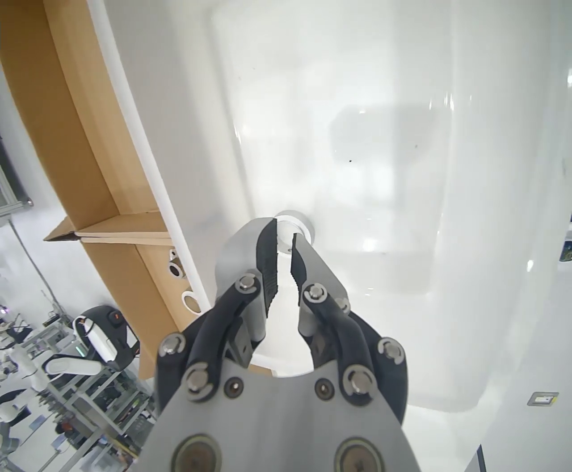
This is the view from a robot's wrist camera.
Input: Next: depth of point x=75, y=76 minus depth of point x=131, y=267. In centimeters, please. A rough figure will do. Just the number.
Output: -11
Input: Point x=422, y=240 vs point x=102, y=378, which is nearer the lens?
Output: point x=422, y=240
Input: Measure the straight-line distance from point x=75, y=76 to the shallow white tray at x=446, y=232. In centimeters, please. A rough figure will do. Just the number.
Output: 46
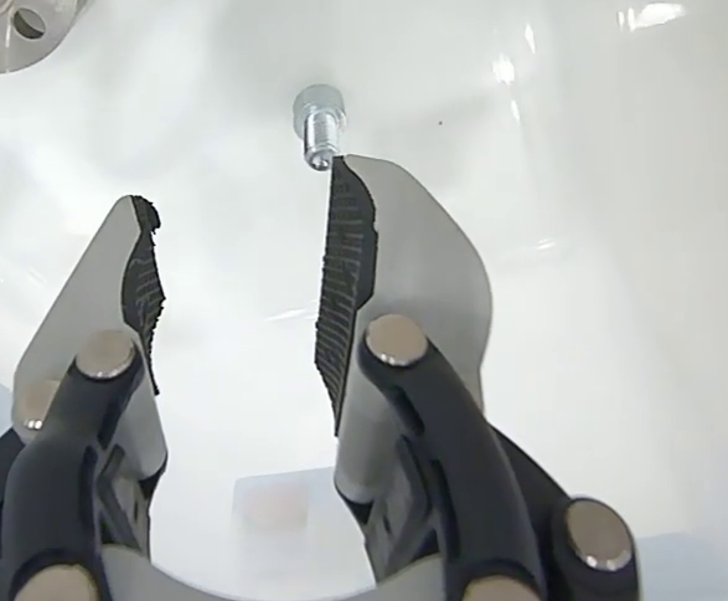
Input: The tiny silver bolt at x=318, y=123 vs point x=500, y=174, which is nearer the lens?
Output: tiny silver bolt at x=318, y=123
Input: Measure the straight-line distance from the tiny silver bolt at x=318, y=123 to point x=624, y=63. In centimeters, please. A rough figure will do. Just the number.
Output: 7
